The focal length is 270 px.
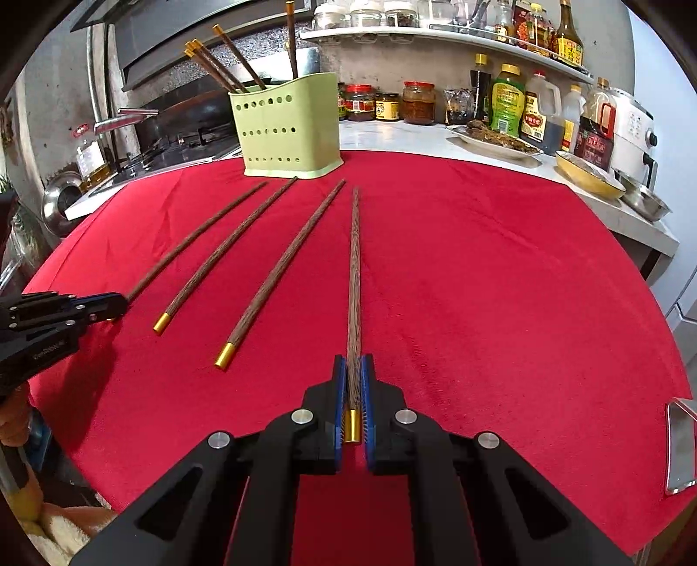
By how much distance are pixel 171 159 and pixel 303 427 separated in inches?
30.95

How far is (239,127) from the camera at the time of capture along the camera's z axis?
29.4 centimetres

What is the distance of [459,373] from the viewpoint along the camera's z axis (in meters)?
0.128

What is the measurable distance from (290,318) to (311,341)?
0.073 ft

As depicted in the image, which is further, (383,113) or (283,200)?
(383,113)

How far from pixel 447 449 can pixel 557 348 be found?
127 mm

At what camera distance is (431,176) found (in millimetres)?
308

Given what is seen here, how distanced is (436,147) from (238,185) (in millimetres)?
359

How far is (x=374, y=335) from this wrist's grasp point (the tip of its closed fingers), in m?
0.027

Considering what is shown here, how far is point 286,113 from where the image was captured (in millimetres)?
257

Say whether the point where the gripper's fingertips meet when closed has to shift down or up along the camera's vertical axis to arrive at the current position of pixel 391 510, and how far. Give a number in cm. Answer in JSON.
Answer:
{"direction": "down", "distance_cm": 5.1}

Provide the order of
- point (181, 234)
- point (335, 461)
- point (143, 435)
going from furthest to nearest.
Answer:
point (181, 234) → point (143, 435) → point (335, 461)

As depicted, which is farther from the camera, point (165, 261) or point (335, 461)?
point (165, 261)

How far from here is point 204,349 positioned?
14.3cm

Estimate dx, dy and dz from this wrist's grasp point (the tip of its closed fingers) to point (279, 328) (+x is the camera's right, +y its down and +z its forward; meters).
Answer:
(-0.043, -0.018, 0.025)

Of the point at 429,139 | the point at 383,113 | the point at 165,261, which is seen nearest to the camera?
the point at 165,261

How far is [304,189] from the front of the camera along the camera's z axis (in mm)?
290

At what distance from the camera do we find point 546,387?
4.52 inches

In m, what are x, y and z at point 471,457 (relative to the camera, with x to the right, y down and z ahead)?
(0.034, 0.045, 0.060)

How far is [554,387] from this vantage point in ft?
0.372

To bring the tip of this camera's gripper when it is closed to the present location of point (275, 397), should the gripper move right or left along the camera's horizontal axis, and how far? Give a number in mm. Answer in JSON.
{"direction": "left", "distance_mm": 39}

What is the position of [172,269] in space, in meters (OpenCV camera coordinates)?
(-0.160, -0.025, 0.201)

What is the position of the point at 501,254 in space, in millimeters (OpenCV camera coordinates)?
(123, -36, 195)

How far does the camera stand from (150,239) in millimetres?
246

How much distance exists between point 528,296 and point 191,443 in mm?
227

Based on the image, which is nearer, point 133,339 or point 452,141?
point 133,339

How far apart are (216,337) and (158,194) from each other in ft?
1.261
